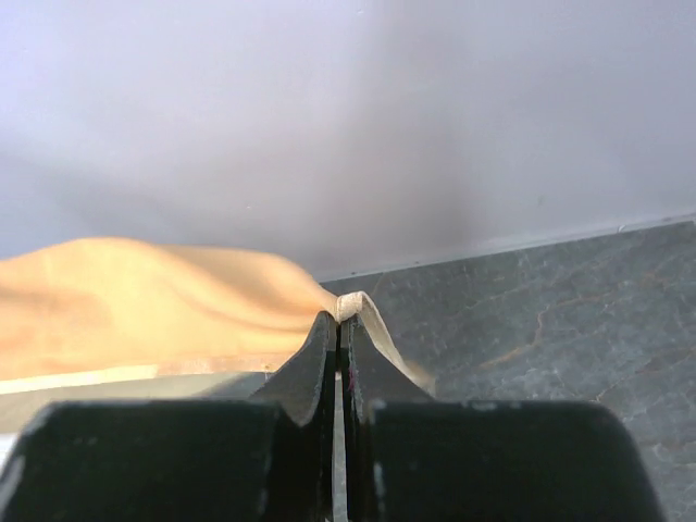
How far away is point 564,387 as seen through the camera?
515mm

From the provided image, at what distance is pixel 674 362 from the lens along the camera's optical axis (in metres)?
0.487

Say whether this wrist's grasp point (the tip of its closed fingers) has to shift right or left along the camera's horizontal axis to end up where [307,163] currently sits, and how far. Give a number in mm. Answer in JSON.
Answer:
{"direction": "left", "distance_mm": 44}

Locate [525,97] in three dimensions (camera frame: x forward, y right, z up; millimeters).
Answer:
(418, 178, 163)

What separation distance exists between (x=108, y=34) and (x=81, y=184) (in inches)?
9.50

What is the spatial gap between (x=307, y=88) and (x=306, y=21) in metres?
0.067

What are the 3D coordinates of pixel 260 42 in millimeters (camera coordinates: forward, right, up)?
(381, -77, 198)

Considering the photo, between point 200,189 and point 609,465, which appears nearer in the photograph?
point 609,465

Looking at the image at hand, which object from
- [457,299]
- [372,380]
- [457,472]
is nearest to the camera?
[457,472]

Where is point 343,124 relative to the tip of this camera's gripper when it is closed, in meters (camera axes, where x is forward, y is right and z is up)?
(0.306, -0.001, 0.168)

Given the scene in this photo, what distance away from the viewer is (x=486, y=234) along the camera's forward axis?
24.23 inches

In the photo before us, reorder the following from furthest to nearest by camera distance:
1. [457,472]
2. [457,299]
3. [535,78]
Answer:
[457,299]
[535,78]
[457,472]

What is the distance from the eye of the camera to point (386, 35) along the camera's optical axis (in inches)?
14.54

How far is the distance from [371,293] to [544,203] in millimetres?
283

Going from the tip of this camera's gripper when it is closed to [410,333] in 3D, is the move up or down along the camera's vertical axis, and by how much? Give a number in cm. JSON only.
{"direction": "down", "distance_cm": 8.4}

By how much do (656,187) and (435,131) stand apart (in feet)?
0.980

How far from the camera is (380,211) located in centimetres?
57.9

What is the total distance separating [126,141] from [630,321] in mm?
645

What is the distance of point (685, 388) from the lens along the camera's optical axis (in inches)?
18.54

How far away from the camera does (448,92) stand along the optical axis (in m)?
0.418

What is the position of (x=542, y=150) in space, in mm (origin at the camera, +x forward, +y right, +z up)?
(477, 221, 126)

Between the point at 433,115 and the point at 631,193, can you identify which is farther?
the point at 631,193

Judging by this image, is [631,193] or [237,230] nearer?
[631,193]

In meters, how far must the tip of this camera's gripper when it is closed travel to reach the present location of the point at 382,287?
0.535

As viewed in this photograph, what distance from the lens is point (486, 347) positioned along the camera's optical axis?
57.4 cm

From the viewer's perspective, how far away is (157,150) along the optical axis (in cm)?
49.8

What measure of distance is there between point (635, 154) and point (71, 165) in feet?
2.204
